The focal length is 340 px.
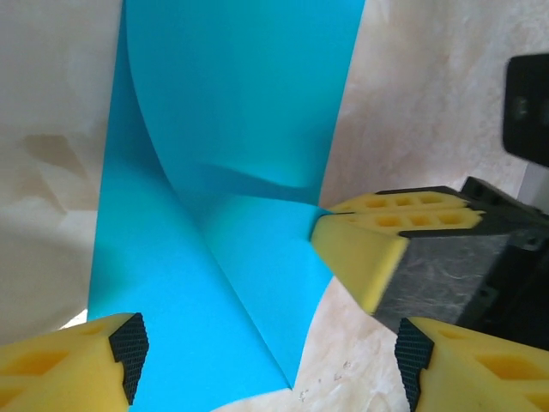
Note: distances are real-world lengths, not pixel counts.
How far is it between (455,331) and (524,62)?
4.68 inches

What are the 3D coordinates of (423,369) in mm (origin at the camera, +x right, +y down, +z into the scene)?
(37, 38, 80)

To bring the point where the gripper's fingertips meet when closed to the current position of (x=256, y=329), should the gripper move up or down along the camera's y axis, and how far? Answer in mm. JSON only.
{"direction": "down", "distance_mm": 21}

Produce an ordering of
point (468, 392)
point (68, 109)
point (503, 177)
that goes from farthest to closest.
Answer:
point (503, 177) > point (68, 109) > point (468, 392)

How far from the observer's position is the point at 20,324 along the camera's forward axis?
8.8cm

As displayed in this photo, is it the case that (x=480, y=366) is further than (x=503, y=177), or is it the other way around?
(x=503, y=177)

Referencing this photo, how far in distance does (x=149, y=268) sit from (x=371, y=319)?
18.6cm

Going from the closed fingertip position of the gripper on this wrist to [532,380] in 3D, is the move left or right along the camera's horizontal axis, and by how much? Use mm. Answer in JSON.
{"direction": "right", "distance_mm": 47}

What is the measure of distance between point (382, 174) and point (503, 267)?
87 mm

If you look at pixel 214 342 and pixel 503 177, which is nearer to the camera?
pixel 214 342

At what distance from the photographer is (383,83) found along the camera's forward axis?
0.177 m

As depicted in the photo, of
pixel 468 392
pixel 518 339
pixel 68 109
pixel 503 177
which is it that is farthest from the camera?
pixel 503 177

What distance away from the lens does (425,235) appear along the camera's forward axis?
11.9 centimetres

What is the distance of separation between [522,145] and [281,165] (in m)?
0.103

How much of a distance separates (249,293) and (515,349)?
3.80 inches

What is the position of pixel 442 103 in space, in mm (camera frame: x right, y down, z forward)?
(121, -73, 233)

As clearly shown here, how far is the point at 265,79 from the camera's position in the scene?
0.404ft

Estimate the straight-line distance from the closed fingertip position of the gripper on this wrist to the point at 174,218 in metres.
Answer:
0.048

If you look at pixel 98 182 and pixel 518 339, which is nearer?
pixel 98 182

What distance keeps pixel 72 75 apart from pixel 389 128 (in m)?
0.163

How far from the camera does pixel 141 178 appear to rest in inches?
3.97

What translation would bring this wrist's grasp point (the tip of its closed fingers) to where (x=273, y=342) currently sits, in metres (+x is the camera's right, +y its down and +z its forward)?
(0.001, 0.031, 0.072)

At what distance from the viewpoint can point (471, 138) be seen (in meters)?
0.295

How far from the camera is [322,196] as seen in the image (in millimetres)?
165

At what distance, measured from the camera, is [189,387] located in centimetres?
13.6

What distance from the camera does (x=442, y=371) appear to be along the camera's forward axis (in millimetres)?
71

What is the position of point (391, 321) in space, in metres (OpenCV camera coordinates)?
(0.048, 0.044, 0.131)
